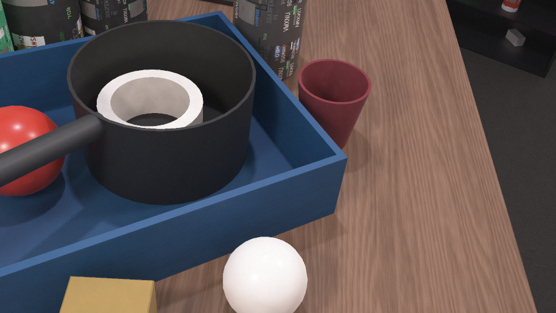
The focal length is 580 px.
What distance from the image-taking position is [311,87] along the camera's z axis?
0.619m

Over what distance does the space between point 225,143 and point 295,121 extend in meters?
0.078

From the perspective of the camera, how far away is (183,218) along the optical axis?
17.70 inches

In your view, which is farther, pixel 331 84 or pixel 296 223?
pixel 331 84

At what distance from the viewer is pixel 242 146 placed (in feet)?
1.835

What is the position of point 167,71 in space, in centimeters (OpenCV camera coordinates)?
(-11.5, -8.9, 60.5)

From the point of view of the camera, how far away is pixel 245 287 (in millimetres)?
429

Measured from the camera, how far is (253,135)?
624 mm

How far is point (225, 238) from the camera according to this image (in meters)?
0.497

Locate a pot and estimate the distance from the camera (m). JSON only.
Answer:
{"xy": [146, 151], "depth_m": 0.492}

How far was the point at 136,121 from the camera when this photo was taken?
617 mm

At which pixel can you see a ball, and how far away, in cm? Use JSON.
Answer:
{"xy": [265, 277], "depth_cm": 42.7}

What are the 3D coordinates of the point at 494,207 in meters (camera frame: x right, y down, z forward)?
(0.218, 0.051, 0.586)

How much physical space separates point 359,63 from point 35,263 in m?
0.477

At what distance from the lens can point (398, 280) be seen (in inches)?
20.14

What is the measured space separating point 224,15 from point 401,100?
231mm

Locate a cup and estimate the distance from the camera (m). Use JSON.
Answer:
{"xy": [334, 89], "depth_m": 0.627}

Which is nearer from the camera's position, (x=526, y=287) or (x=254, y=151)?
(x=526, y=287)

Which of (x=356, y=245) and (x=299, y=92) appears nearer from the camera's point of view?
(x=356, y=245)

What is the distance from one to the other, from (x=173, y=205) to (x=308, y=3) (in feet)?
1.388
